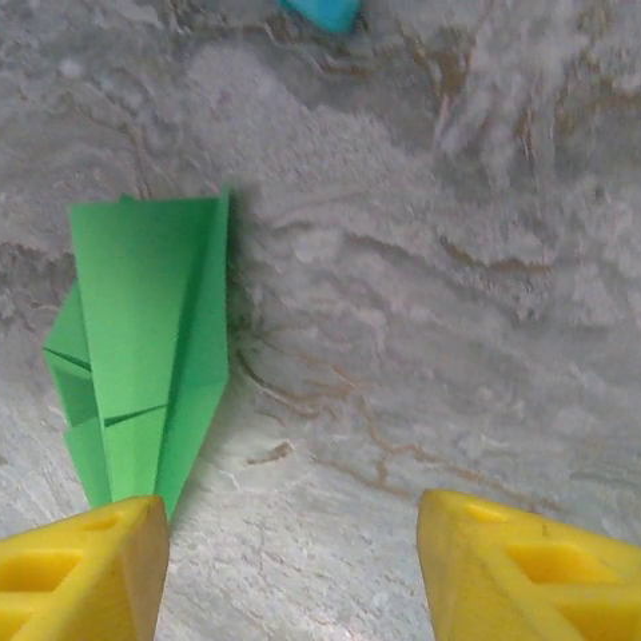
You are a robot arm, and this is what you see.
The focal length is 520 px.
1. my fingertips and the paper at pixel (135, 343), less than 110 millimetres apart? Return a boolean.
False
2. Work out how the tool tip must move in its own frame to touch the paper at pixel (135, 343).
Left: 69 millimetres, down: 37 millimetres, forward: 138 millimetres
